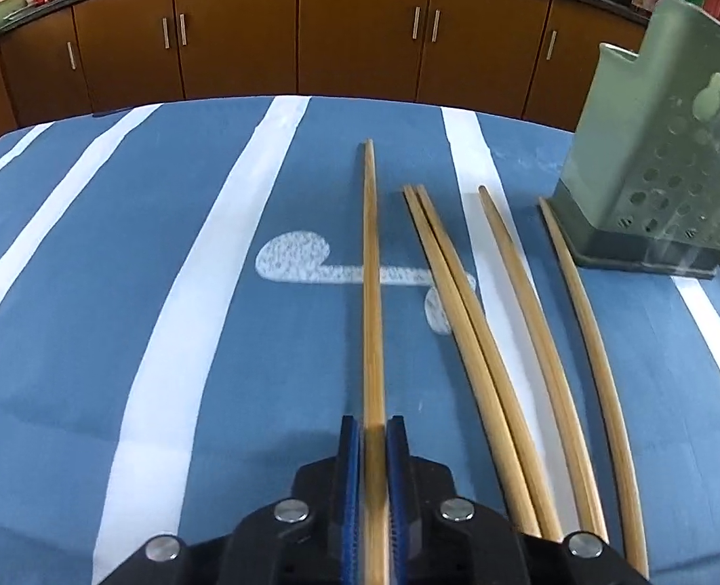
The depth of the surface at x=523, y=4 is 97 centimetres.
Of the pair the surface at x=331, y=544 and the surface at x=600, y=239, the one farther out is the surface at x=600, y=239.
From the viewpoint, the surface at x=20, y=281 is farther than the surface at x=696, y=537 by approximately 7 centimetres.
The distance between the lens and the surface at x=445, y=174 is 24 centimetres.
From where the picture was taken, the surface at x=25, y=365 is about 13 centimetres away.
